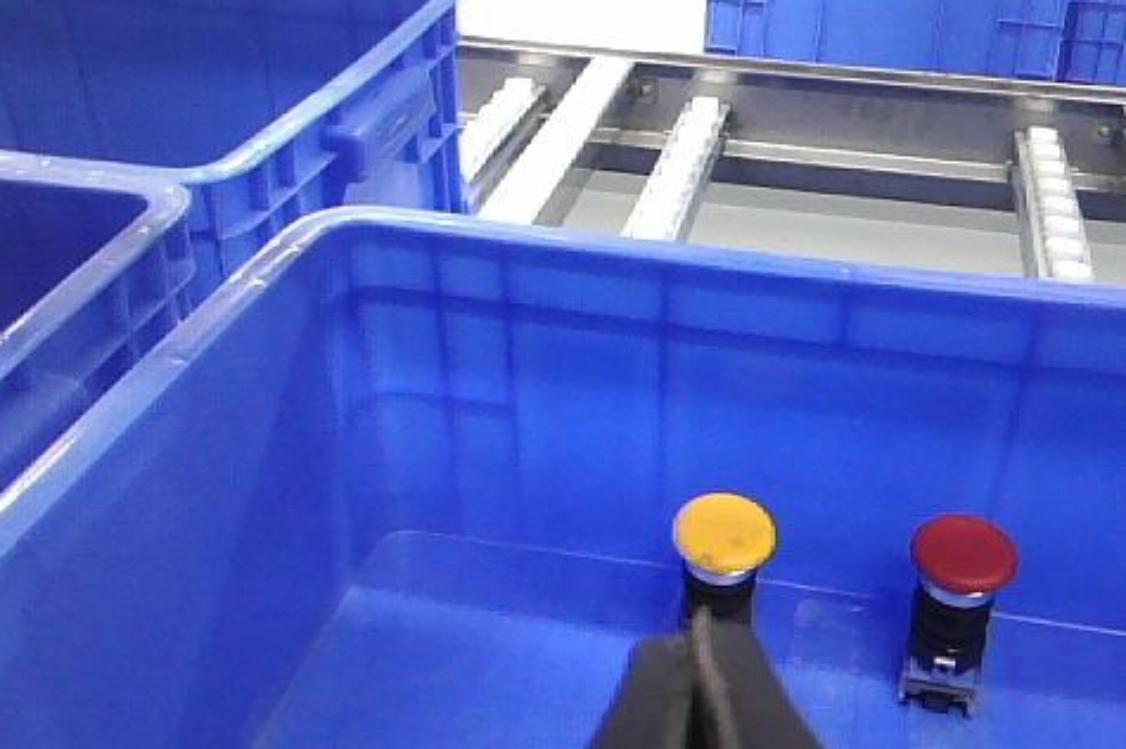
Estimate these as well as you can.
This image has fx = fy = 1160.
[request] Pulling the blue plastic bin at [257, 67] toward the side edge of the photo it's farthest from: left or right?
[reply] Right.
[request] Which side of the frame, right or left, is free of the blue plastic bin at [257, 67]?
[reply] Right.
